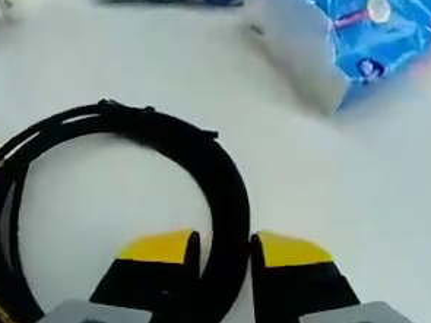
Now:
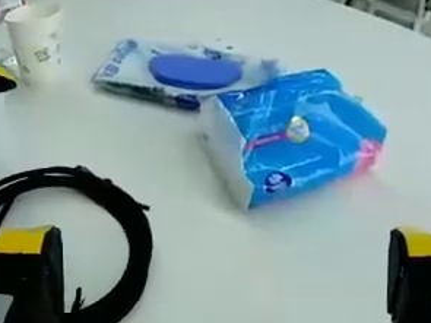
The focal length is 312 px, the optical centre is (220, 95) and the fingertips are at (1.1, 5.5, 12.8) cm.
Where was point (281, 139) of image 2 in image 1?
[362, 19]
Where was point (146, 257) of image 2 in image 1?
[243, 210]
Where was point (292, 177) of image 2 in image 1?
[383, 64]
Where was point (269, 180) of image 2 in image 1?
[362, 70]
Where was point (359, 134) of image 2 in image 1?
out of view
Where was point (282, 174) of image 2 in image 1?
[372, 61]
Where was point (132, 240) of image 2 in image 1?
[207, 187]
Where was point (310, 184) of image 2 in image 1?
[397, 71]
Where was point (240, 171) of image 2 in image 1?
[329, 62]
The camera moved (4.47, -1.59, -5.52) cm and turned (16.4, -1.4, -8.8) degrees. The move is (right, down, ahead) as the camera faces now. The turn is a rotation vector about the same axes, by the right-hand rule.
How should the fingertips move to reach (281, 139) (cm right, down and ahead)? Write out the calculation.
Match in image 1: (362, 19)
Lens distortion: too large to triangulate
Depth by eye ≈ 21.9 cm
Right of the camera = (x − centre x) × depth / focal length = (281 − 220) × 21.9 / 312 = 4.3 cm
Down from the camera = (y − centre y) × depth / focal length = (139 − 95) × 21.9 / 312 = 3.1 cm
From the fingertips = (right, down, depth) − fingertips = (4.3, 3.1, 21.9) − (1.1, 5.5, 12.8) = (3.2, -2.4, 9.1) cm
Between the fingers? no
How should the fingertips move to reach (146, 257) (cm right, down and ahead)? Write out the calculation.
Match in image 1: (243, 210)
Lens distortion: too large to triangulate
Depth by eye ≈ 16.2 cm
Right of the camera ≈ -4.4 cm
Down from the camera ≈ 9.6 cm
From the fingertips = (right, down, depth) − fingertips = (-4.4, 9.6, 16.2) − (1.1, 5.5, 12.8) = (-5.5, 4.1, 3.4) cm
Between the fingers? no
